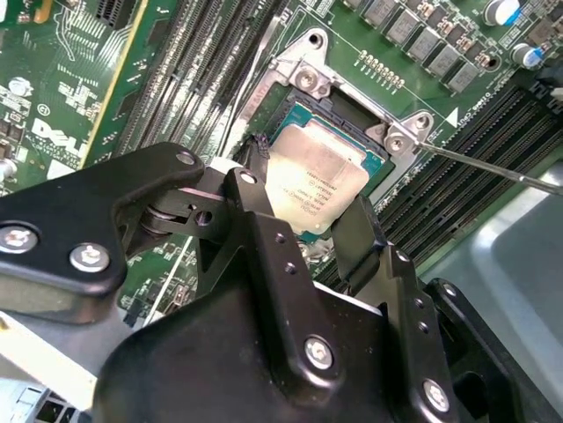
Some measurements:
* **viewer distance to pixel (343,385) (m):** 0.068
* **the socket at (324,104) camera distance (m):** 0.143
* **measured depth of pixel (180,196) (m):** 0.102
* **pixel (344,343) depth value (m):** 0.078
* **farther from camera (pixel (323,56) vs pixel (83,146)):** pixel (83,146)
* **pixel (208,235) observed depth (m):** 0.111
